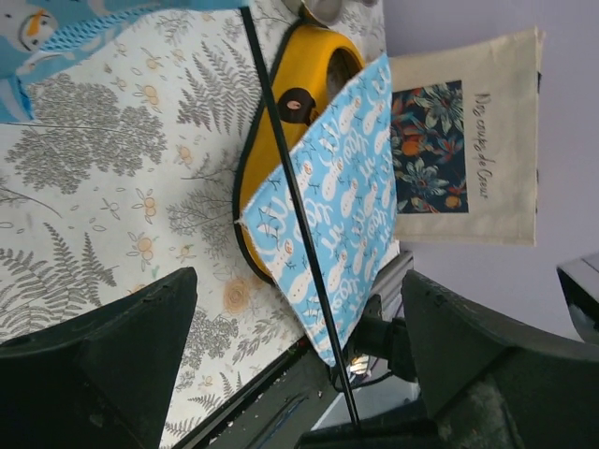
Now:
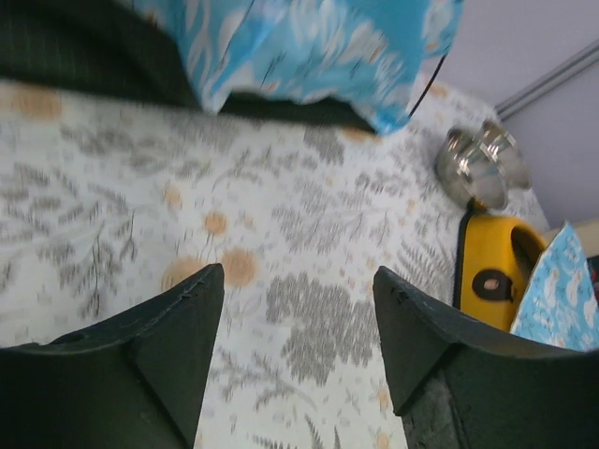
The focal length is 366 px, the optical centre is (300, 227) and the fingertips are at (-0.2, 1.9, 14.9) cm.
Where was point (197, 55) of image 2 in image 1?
out of view
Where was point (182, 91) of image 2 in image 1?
out of view
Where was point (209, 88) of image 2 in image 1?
out of view
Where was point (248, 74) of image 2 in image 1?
out of view
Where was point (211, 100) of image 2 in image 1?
out of view
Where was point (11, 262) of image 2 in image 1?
out of view
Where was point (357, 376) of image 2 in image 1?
[120, 185]
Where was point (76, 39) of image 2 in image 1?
out of view
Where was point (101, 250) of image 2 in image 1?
out of view
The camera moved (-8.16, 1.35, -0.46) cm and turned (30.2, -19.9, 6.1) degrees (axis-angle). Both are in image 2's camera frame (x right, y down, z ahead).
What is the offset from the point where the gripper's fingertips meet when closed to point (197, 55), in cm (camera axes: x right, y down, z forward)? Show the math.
In image 1: out of view, so can't triangulate
Estimated depth ≈ 17.7 cm
Right of the camera = (x − centre x) × depth ÷ focal length = (197 − 300) × 17.7 ÷ 366 = -5.0 cm
Down from the camera = (y − centre y) × depth ÷ focal length = (55 − 227) × 17.7 ÷ 366 = -8.3 cm
Offset = (right, down, depth) − fingertips = (-5.0, -8.3, 17.7) − (-0.2, 1.9, 14.9) = (-4.8, -10.2, 2.8) cm
Between the fingers? no
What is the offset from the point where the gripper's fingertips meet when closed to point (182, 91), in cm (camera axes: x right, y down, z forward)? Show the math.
In image 1: out of view, so can't triangulate
Estimated depth ≈ 25.1 cm
Right of the camera ≈ -8.2 cm
Down from the camera ≈ -9.5 cm
Offset = (right, down, depth) − fingertips = (-8.2, -9.5, 25.1) − (-0.2, 1.9, 14.9) = (-8.0, -11.4, 10.2) cm
Between the fingers? no
